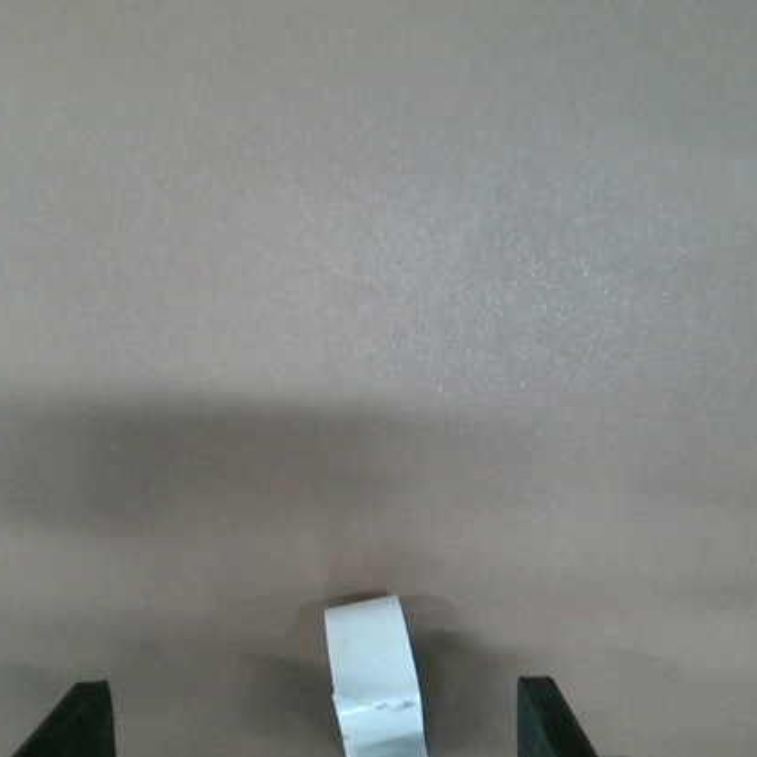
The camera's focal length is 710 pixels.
how far should the hand go to the side and up or down to be in front of the white scrap @ (383, 754) Answer: right by 15 mm / down by 7 mm
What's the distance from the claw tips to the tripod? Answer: The camera can't see the tripod from here.
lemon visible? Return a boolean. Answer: false
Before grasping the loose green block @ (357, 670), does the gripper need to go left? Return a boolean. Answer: This photo doesn't show any loose green block.
